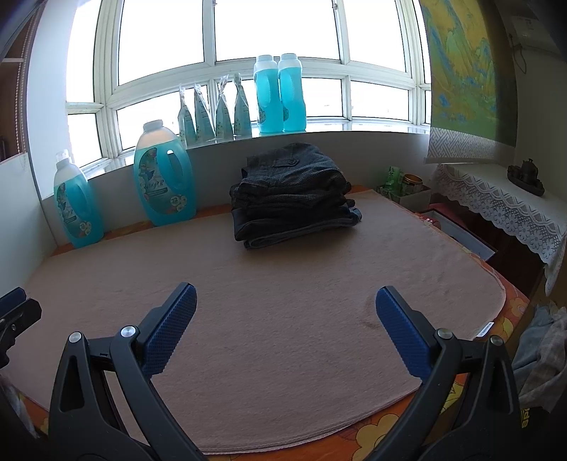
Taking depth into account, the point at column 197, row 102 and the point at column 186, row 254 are 51.8 cm apart.
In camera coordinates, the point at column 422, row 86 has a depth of 129.4 cm.
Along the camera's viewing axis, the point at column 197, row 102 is 61.1 cm out.
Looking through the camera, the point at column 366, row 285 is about 30.7 cm away.
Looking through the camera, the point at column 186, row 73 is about 98.0 cm away.
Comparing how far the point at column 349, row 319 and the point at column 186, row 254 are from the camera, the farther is the point at column 186, row 254.
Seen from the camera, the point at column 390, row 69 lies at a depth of 124.5 cm.
